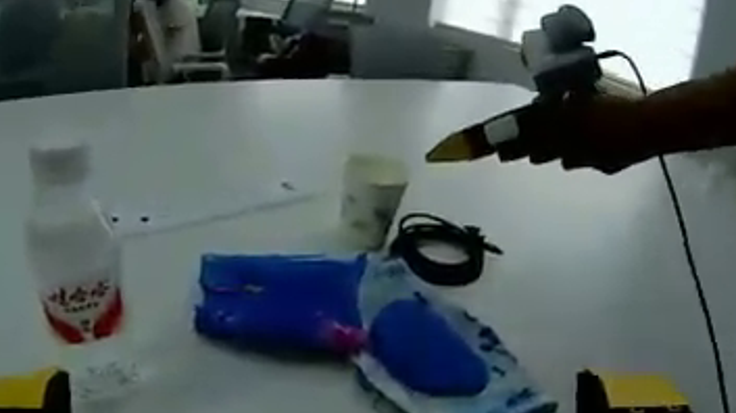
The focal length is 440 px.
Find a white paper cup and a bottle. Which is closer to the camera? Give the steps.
White paper cup: at (370, 205), depth: about 46.1 cm
Bottle: at (74, 247), depth: about 19.8 cm
Compare the depths: 19.8 < 46.1
Answer: bottle
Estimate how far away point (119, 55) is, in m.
0.985
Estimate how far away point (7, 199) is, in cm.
42.6
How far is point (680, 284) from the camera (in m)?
0.426
